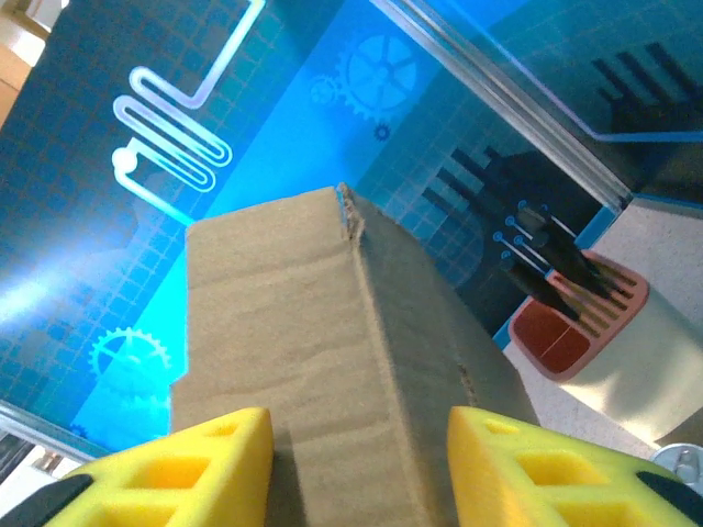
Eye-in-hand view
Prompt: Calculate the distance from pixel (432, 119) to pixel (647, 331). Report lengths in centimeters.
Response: Approx. 50.2 cm

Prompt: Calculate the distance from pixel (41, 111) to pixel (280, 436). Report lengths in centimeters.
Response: Approx. 81.9 cm

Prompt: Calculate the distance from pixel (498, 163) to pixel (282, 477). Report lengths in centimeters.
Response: Approx. 78.1 cm

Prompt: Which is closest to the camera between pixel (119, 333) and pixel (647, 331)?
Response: Pixel (647, 331)

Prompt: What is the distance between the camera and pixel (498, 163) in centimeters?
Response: Approx. 78.7 cm

